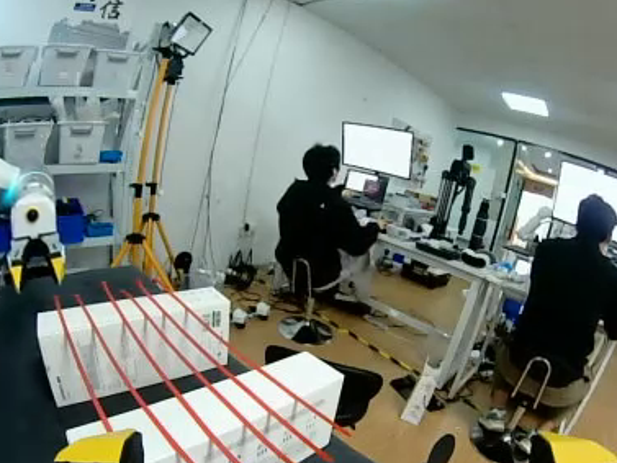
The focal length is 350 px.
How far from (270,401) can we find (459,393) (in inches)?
73.91

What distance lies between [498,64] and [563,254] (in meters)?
2.859

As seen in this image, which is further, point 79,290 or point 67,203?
point 67,203

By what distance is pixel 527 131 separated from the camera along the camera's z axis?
4.817 meters

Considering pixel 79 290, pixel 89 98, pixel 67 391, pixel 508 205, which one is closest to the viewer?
pixel 67 391

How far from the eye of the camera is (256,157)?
3.023 m

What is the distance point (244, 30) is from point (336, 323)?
8.229ft

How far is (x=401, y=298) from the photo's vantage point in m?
3.270

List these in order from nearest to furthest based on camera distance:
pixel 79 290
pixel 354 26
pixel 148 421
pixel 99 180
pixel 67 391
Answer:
pixel 148 421 → pixel 67 391 → pixel 79 290 → pixel 99 180 → pixel 354 26

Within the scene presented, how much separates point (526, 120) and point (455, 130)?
1.434m

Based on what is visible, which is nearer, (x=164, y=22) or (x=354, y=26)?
(x=164, y=22)

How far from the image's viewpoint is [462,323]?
166.1cm

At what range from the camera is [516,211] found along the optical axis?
5.134 metres

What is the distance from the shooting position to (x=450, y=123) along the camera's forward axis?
547.9cm

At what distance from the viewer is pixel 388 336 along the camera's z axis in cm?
235.5

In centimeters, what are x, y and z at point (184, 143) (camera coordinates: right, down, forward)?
(-95.5, -70.3, 248.9)

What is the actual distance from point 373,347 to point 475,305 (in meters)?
0.796

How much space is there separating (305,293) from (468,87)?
3812 millimetres

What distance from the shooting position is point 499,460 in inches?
45.60

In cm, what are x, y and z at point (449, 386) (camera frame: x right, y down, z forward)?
(82.0, 88.9, 174.0)

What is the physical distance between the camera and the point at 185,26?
1541 mm

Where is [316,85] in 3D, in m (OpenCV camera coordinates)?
(0.058, -1.476, 3.266)

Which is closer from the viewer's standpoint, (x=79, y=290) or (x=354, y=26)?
(x=79, y=290)
